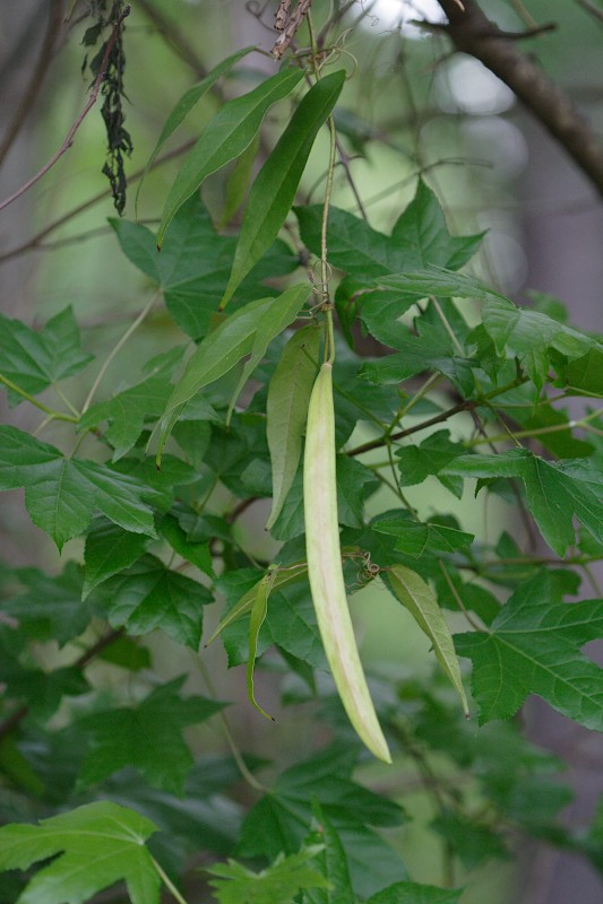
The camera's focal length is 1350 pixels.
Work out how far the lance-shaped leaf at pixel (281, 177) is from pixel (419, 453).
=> 6.2 in.
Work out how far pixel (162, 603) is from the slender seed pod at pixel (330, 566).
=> 8.1 in.
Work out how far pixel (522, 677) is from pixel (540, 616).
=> 1.5 in.
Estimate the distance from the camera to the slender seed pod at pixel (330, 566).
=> 19.6 in.
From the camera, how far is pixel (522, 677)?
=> 25.4 in.
